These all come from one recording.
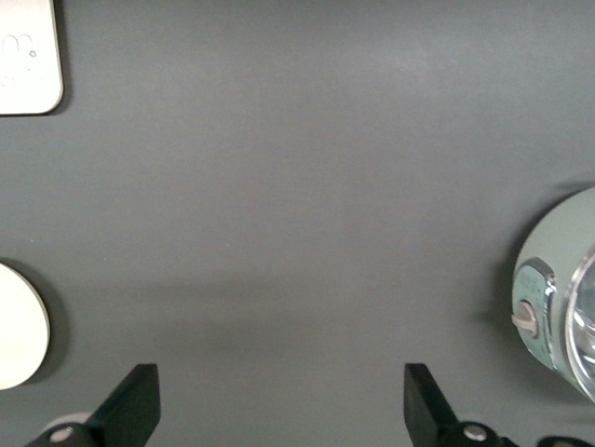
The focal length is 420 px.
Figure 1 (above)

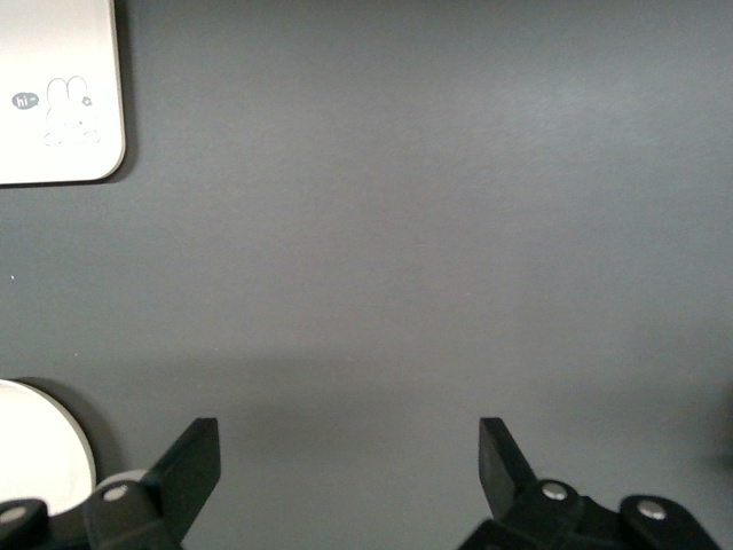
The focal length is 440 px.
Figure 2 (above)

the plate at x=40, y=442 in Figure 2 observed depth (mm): 458
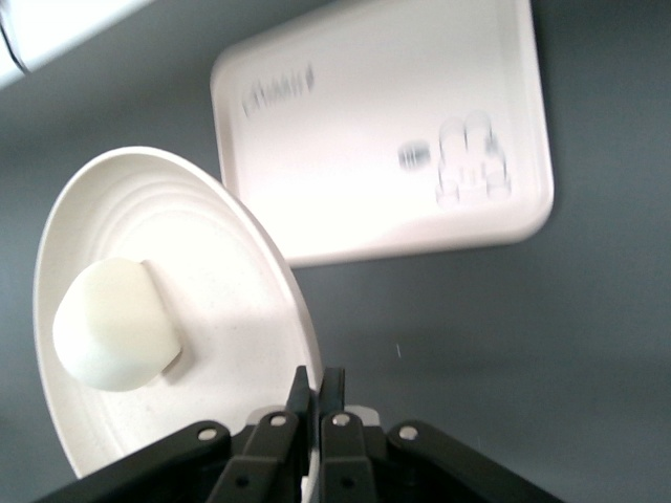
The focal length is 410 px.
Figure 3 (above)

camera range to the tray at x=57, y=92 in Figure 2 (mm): 419
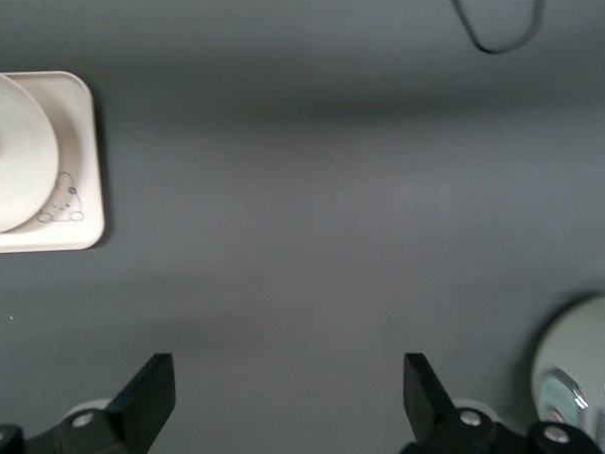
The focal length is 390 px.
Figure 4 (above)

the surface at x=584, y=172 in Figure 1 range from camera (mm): 501
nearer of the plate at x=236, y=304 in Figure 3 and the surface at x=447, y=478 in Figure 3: surface at x=447, y=478 in Figure 3
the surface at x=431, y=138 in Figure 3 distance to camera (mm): 339
